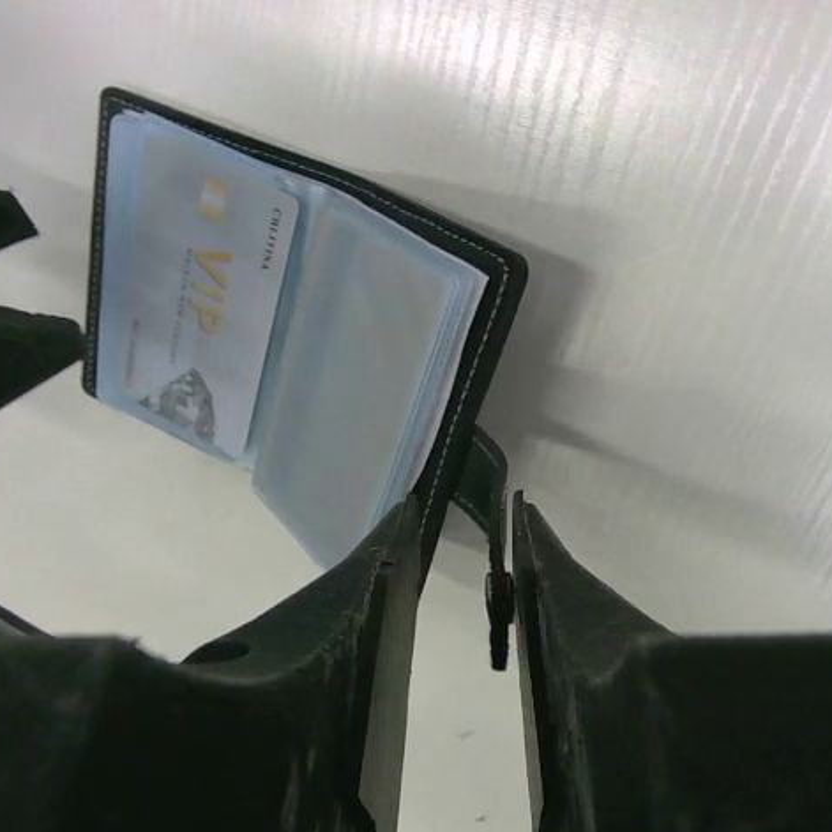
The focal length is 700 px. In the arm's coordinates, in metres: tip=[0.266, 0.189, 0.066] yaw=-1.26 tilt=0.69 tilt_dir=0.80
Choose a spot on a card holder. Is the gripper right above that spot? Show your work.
Card holder: at (290, 317)
Where the gripper would land: (536, 452)
Error right in the image ≈ -0.071 m
Error up in the image ≈ 0.037 m
Image right, in the arm's axes = (cos(yaw), sin(yaw)) = (cos(-1.26), sin(-1.26)) = (0.306, -0.952)
Image up, in the arm's axes = (-sin(yaw), cos(yaw)) = (0.952, 0.306)
Move = error right * image right + error up * image up = -0.071 * (0.306, -0.952) + 0.037 * (0.952, 0.306) = (0.013, 0.079) m
New position = tip + move = (0.266, 0.189) + (0.013, 0.079) = (0.279, 0.268) m
Length of the move = sqrt(0.013^2 + 0.079^2) = 0.080 m
Lined up (within 0.02 m)? 0.080 >= 0.02, so no
